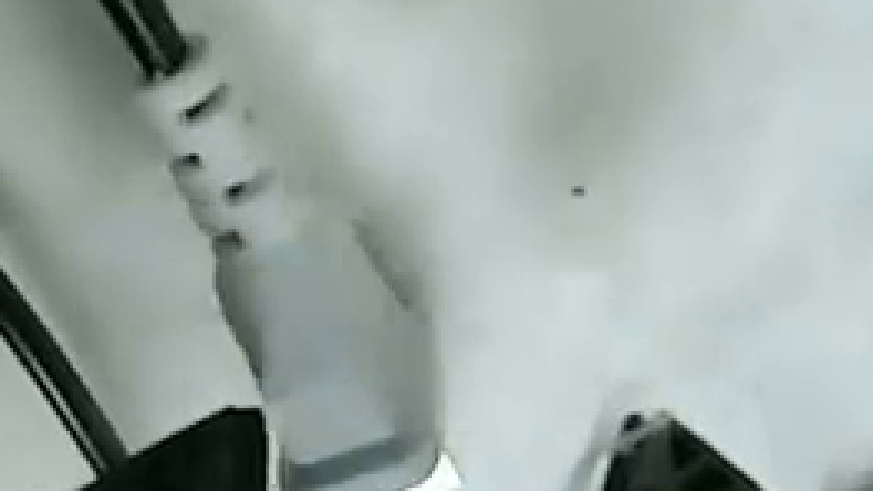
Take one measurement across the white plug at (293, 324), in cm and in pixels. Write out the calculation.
True size ≈ 1.4 cm
Opposite edges: (239, 344), (392, 289)
Size in pixels = √((392 − 239)² + (344 − 289)²) = 163 px
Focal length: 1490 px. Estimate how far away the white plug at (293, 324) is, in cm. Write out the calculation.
Depth = focal length × true size ÷ size in pixels = 1490 × 1.4 ÷ 163 = 12.8 cm
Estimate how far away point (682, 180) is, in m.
0.13
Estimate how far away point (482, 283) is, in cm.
13.9
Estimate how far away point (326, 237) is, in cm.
12.8
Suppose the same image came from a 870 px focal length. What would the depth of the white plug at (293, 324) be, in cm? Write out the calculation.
Depth = focal length × true size ÷ size in pixels = 870 × 1.4 ÷ 163 = 7.5 cm
